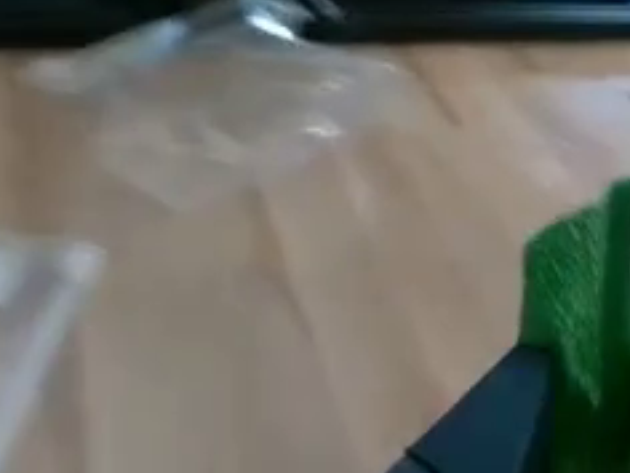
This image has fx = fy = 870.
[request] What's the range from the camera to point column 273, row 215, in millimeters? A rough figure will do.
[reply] 442
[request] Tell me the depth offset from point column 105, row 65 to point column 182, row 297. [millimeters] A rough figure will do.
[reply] -129
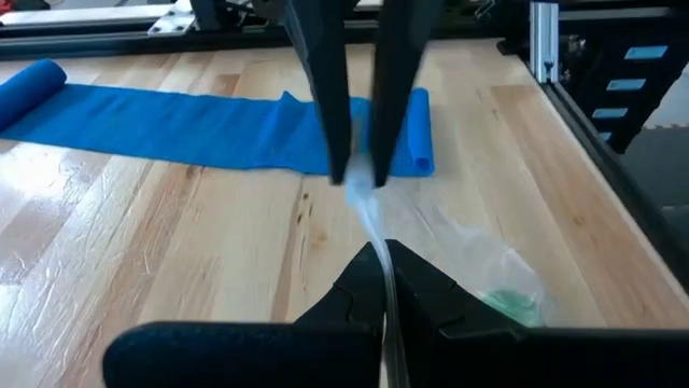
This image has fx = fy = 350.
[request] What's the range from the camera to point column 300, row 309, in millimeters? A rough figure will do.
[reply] 201
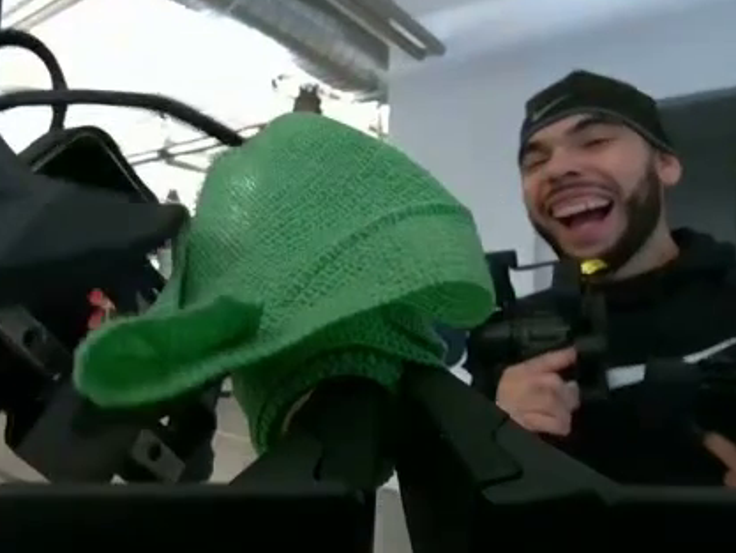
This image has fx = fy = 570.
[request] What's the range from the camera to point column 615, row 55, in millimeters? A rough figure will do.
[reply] 3137
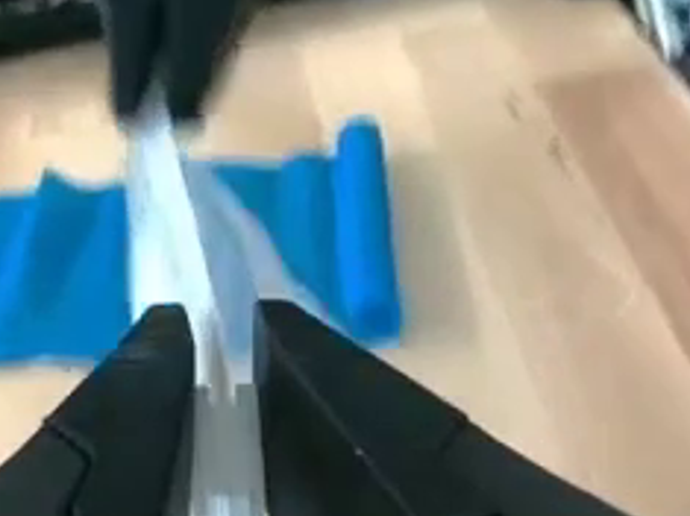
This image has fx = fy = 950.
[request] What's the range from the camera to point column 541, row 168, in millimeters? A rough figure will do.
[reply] 372
